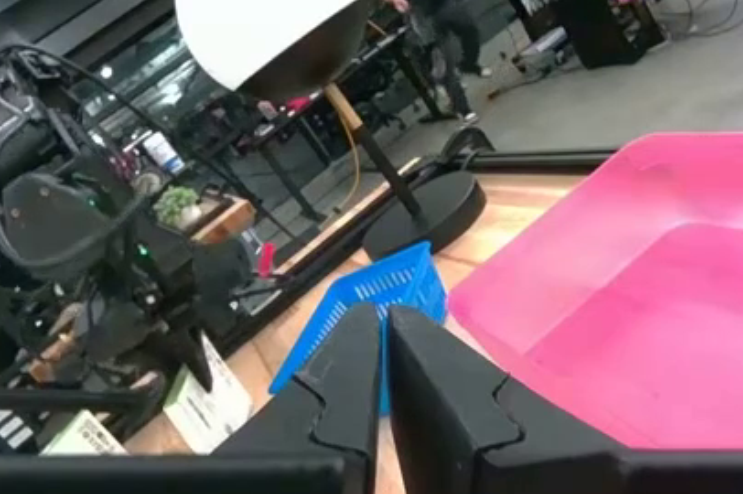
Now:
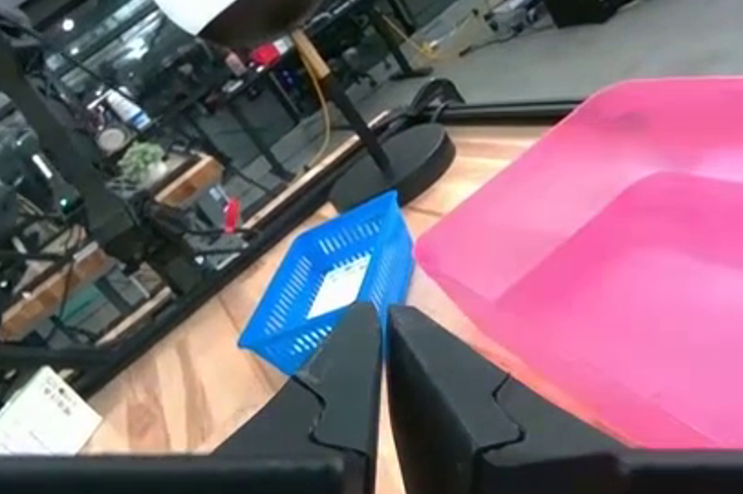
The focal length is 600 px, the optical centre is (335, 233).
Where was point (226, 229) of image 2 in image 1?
[258, 274]
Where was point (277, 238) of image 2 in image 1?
[311, 284]
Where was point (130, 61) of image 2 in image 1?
[165, 106]
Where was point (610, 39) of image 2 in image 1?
[639, 80]
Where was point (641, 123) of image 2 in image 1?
[670, 175]
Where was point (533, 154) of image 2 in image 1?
[565, 204]
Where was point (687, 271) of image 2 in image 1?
[721, 324]
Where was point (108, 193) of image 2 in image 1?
[143, 236]
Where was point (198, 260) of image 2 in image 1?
[233, 305]
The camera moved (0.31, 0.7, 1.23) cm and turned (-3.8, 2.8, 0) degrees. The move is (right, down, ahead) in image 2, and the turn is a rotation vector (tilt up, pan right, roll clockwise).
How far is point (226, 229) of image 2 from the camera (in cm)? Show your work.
Same point in image 1: (258, 274)
Lens distortion: small
Without the rotation = (258, 274) rotated by (3.8, -2.8, 0) degrees = (228, 234)
Disparity in y = 234 − 229 = 5 px, too small to triangulate
Estimated depth ≈ 80.5 cm
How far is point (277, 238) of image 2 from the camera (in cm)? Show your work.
Same point in image 1: (311, 284)
Lens distortion: small
Without the rotation = (311, 284) rotated by (3.8, -2.8, 0) degrees = (282, 244)
Disparity in y = 244 − 238 = 6 px, too small to triangulate
Estimated depth ≈ 76.9 cm
